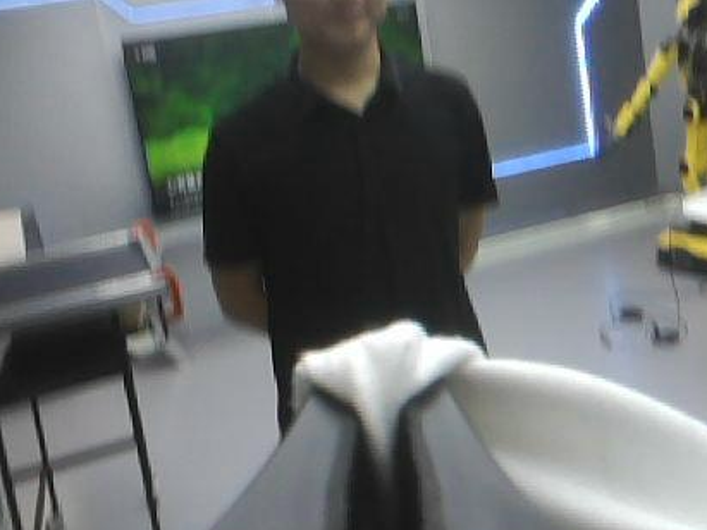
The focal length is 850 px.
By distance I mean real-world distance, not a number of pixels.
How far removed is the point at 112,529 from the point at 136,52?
245.6cm

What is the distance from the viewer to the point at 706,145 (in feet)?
13.98

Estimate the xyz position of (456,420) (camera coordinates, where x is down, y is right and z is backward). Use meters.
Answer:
(0.018, 0.012, -0.100)

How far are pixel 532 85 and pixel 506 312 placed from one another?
1.43 m

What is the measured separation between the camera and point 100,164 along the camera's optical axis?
4.64m

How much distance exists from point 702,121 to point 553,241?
142.5cm

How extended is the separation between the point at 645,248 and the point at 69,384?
12.658 ft

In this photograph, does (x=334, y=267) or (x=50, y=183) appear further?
(x=50, y=183)

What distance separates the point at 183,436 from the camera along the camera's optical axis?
4.09 m

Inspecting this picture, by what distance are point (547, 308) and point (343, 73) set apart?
12.183 ft

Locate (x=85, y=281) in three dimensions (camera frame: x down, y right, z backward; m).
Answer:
(0.047, -0.815, -2.632)

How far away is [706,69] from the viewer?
13.583 feet

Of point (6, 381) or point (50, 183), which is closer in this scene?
point (6, 381)

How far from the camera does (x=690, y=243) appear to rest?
14.950ft

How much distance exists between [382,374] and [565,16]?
17.460ft

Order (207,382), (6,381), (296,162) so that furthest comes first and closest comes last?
(207,382) > (6,381) > (296,162)

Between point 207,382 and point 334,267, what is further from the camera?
point 207,382

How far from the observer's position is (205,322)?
17.028 ft

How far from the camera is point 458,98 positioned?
121.1cm

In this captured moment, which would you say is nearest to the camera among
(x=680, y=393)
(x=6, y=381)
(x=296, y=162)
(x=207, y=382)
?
(x=296, y=162)

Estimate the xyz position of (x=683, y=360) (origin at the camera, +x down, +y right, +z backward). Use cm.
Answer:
(42.1, 146.4, -378.8)

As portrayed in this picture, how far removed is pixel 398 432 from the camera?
0.338 feet

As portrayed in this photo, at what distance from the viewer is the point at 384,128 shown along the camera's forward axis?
1.14m
